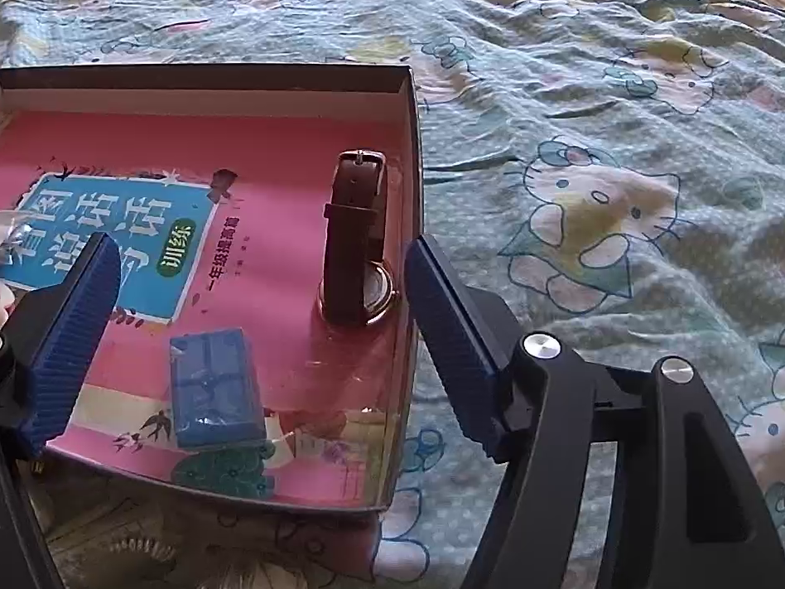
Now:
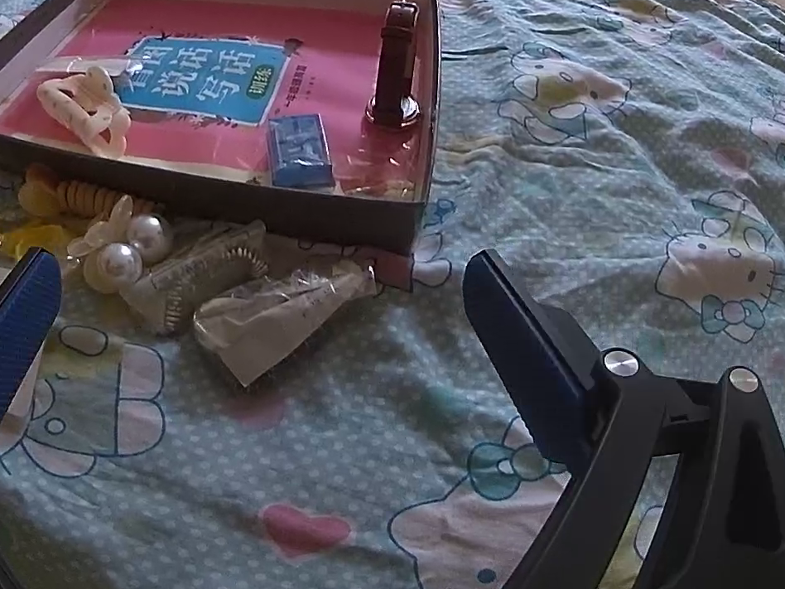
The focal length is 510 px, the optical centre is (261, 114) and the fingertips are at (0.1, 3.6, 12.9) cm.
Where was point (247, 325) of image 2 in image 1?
out of view
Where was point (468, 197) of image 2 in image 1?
[462, 429]
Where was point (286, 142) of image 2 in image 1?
[191, 383]
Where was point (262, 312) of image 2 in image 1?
out of view
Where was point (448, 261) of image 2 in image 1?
[425, 549]
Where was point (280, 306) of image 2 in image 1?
out of view
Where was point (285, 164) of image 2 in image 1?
[188, 424]
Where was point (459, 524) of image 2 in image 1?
out of view
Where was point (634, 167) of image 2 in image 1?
[693, 327]
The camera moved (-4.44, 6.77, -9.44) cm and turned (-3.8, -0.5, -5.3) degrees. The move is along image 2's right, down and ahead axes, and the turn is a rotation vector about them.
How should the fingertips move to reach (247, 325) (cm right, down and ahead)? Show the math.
Match in image 1: out of view, so can't triangulate
Depth ≈ 18.9 cm
Right of the camera ≈ -0.6 cm
Down from the camera ≈ 8.3 cm
Offset = (right, down, depth) - fingertips = (-0.6, 8.3, 18.9) - (0.1, 3.6, 12.9) = (-0.7, 4.7, 6.0) cm
Between the fingers? no
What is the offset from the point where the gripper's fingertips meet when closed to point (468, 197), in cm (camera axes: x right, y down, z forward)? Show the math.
Match in image 1: (462, 429)
Lens distortion: too large to triangulate
Depth ≈ 24.7 cm
Right of the camera ≈ 10.8 cm
Down from the camera ≈ 4.3 cm
Offset = (right, down, depth) - fingertips = (10.8, 4.3, 24.7) - (0.1, 3.6, 12.9) = (10.7, 0.7, 11.8) cm
Between the fingers? no
